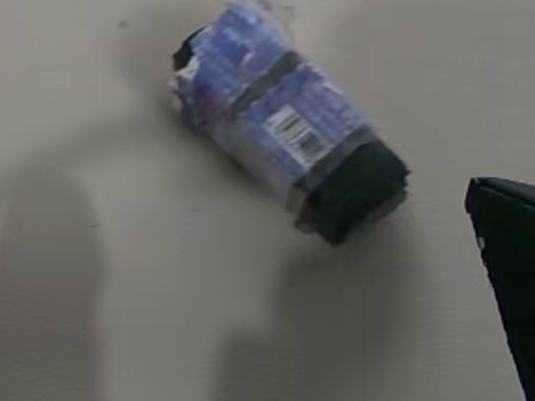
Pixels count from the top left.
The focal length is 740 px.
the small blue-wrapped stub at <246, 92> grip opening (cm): 1.7
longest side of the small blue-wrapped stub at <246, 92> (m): 0.036
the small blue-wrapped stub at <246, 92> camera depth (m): 0.106
